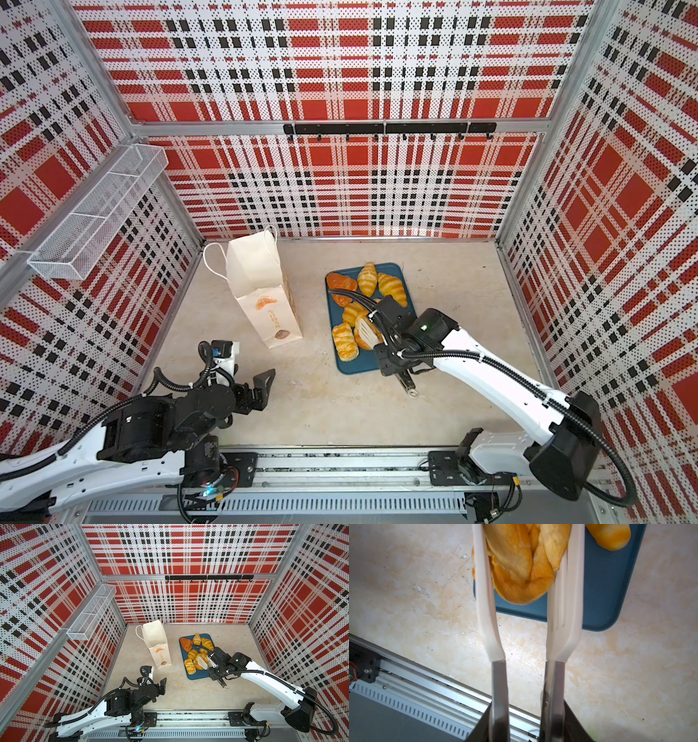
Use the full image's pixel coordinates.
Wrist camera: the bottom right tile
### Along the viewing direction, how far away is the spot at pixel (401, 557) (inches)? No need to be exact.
10in

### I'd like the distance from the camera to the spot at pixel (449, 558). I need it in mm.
239mm

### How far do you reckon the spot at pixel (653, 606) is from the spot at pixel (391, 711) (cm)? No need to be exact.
62cm

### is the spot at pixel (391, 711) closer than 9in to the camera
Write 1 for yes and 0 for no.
0

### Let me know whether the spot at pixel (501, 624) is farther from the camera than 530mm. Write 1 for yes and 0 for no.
0

